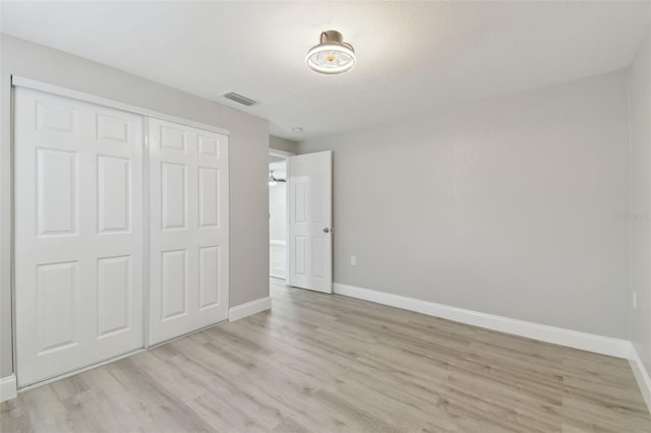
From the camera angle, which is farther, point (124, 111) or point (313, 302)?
point (313, 302)

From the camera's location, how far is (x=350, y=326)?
3.16 metres

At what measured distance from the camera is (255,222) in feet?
11.9

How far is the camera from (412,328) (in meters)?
3.11

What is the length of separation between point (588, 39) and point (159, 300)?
4020 millimetres

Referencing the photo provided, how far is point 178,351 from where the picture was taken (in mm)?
2609

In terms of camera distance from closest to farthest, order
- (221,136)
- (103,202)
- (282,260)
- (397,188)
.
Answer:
(103,202) → (221,136) → (397,188) → (282,260)

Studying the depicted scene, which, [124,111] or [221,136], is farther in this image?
[221,136]

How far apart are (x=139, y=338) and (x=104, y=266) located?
2.40 ft

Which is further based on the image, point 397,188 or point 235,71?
point 397,188

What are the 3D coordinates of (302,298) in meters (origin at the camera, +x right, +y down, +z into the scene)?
(-0.33, 1.19, 4.21)

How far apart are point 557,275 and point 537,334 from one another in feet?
2.00

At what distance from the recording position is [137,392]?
2004 millimetres

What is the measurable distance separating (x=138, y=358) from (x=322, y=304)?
2133 mm

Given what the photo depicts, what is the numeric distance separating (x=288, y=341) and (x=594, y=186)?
314cm

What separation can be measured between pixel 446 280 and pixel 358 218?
1.44 m

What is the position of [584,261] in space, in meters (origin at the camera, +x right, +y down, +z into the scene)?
(2.35, 0.41, 2.64)

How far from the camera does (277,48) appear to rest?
2129mm

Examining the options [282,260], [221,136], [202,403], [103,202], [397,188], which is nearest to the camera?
[202,403]

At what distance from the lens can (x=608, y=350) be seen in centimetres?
252

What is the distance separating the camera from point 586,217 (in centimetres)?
263

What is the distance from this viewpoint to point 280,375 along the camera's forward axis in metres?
2.21

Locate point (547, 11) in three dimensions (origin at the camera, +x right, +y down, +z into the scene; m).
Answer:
(1.34, -1.24, 1.75)
